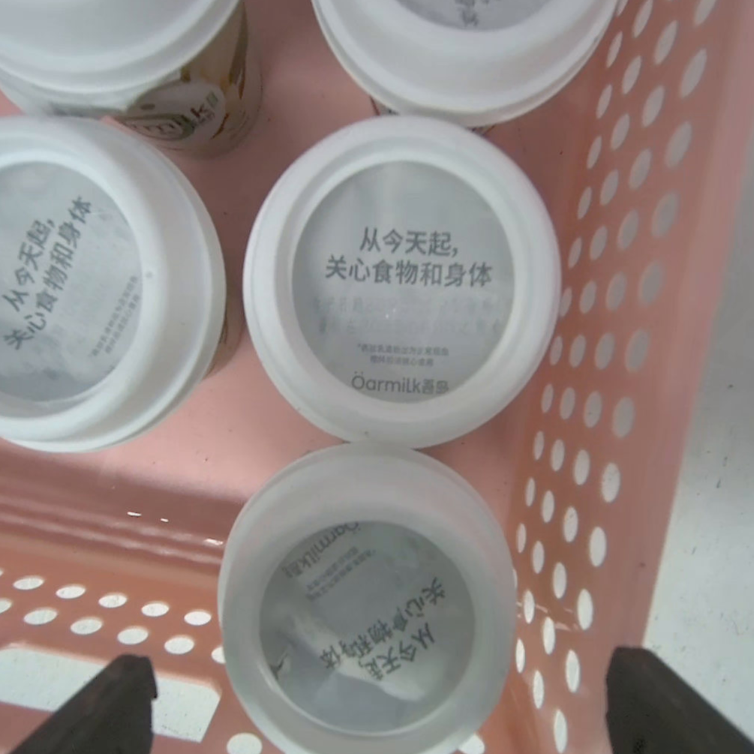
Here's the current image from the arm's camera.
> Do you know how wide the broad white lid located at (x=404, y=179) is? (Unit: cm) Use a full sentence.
A gripper closing on the broad white lid located at (x=404, y=179) needs an opening of about 7.0 cm.
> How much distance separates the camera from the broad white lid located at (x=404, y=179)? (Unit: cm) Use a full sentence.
The broad white lid located at (x=404, y=179) lies at roughly 11.2 cm from the camera.
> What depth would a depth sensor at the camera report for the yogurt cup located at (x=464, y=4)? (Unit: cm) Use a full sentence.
Measured from the camera, the yogurt cup located at (x=464, y=4) is 11.1 cm away.
